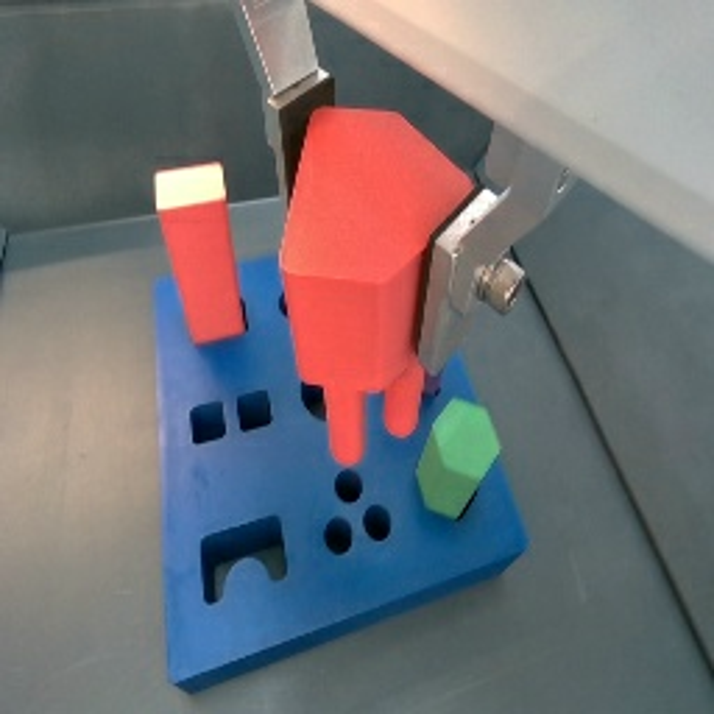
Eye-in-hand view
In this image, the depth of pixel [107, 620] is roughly 29 centimetres.
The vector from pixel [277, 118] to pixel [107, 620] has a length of 28 centimetres.
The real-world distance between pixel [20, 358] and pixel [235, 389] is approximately 21 centimetres.
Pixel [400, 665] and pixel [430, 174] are 26 centimetres apart.
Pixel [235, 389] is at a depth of 32 centimetres.
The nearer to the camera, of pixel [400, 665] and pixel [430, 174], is pixel [430, 174].
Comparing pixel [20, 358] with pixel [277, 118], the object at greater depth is pixel [20, 358].
